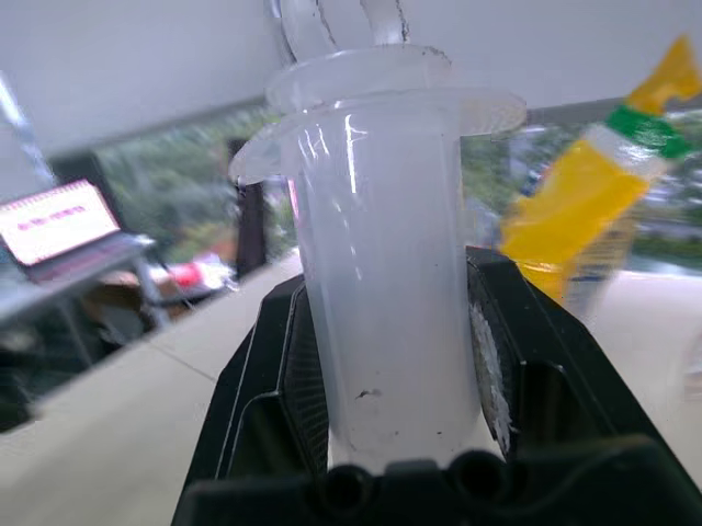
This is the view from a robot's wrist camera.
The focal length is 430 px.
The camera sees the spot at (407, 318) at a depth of 78 mm.
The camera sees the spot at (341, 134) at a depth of 74 mm.
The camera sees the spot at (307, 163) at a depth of 78 mm.
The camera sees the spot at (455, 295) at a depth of 80 mm.
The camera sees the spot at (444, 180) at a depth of 77 mm.
